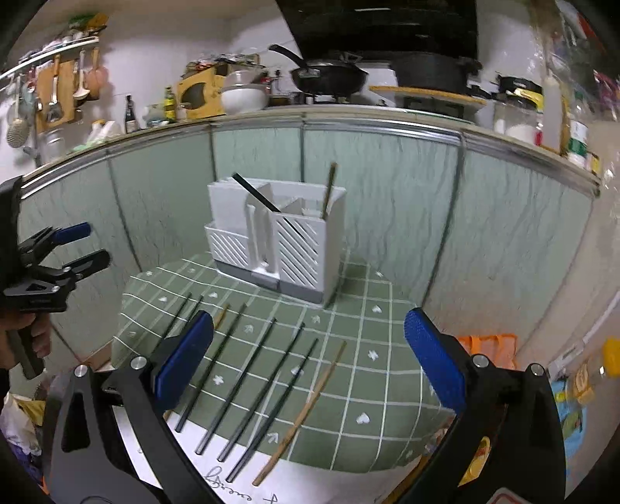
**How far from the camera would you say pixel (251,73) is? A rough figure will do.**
71 cm

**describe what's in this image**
A gripper with blue pads faces a kitchen counter where black and wooden sticks lie on a green checked cloth in front of a white plastic holder, with pans and jars on a shelf above.

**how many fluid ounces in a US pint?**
There are 16 US fluid ounces in a US pint.

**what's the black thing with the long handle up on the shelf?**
It's a frying pan.

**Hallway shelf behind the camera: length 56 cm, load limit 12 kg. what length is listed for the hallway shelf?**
56 cm

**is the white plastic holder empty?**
No, there are two sticks poking out of it.

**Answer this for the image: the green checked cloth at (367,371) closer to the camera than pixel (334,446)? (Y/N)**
N

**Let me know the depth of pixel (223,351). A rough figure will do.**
31 cm

